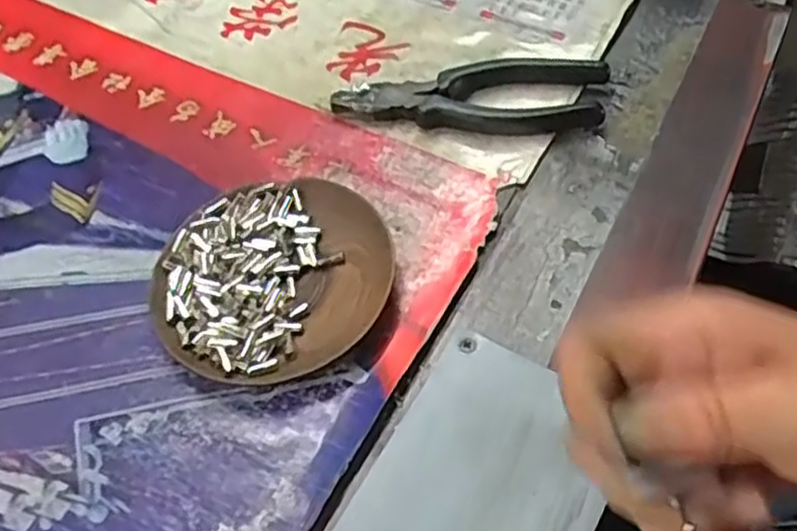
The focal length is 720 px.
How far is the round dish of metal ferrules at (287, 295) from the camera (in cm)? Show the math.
Opposite edges: (150, 285), (394, 285)
Actual size across the line of sight ≈ 12.2 cm
Size in the image = 394 − 150 = 244 px
Distance from the camera = focal length × actual size / size in the image = 720 × 12.2 / 244 = 36.0 cm
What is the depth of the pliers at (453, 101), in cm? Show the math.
Opposite edges: (330, 98), (597, 98)
Actual size across the line of sight ≈ 16.2 cm
Size in the image = 597 − 330 = 267 px
Distance from the camera = focal length × actual size / size in the image = 720 × 16.2 / 267 = 43.7 cm
